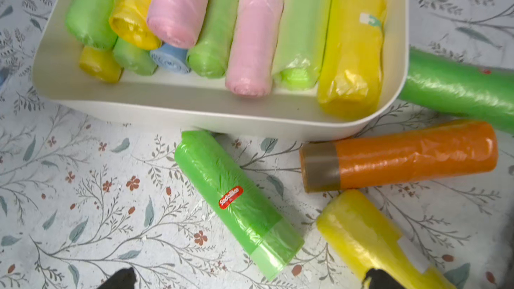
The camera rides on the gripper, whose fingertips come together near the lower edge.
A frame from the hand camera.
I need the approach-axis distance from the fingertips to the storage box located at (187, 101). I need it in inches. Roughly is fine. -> About 9in.
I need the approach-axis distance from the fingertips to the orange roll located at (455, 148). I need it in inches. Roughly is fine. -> About 4in.
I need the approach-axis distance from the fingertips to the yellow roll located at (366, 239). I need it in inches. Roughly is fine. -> About 3in.
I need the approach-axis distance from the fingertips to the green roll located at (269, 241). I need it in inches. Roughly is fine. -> About 3in.
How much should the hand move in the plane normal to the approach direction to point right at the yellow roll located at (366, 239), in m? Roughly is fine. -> Shift 0.09m right and 0.05m down.
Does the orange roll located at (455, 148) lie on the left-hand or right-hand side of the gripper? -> Right for the orange roll located at (455, 148).
